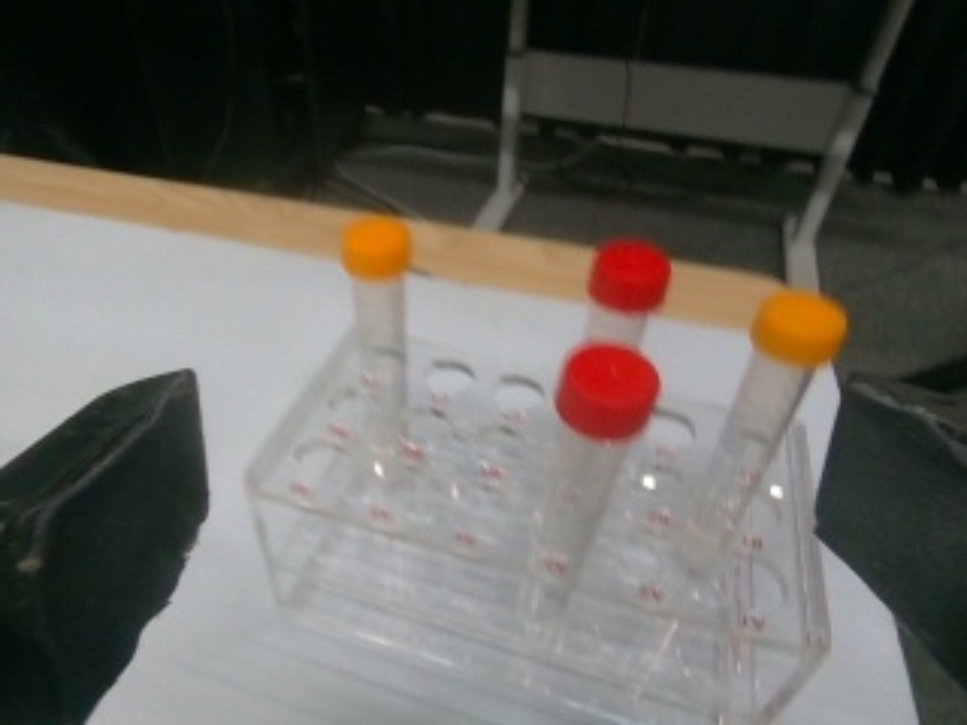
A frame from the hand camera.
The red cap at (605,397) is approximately 18 millimetres in width.
